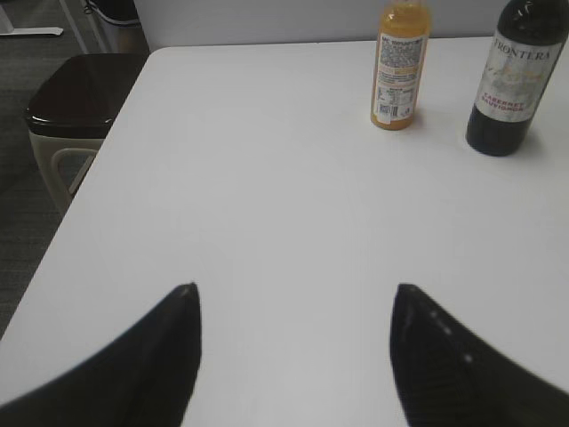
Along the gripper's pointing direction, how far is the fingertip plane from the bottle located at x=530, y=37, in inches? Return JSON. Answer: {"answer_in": 10.6}
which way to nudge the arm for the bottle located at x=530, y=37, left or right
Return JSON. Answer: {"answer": "right"}
